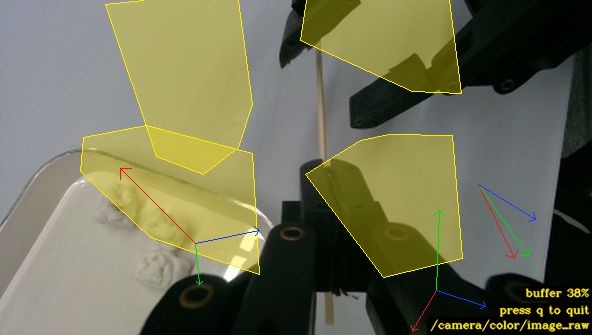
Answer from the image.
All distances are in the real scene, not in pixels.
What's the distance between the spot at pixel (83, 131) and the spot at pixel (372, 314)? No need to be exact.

0.21 m or so.

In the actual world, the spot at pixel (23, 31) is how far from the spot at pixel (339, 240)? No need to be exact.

The distance is about 0.28 m.

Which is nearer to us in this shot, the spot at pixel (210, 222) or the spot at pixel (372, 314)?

The spot at pixel (372, 314) is nearer the lens.

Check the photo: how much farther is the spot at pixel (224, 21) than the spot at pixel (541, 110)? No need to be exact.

Around 0.03 m deeper.

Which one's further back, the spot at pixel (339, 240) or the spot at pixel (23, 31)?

The spot at pixel (23, 31).

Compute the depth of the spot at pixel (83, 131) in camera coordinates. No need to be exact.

Roughly 0.20 m from the viewpoint.

